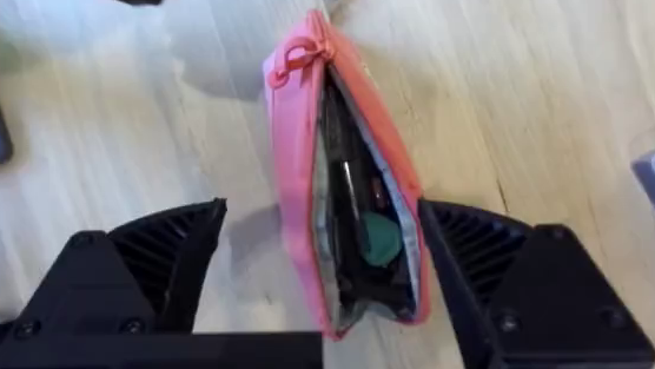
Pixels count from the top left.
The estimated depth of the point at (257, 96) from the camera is 35.7 cm.
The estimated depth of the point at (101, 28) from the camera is 35.6 cm.
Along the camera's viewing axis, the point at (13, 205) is 36.0 cm out.
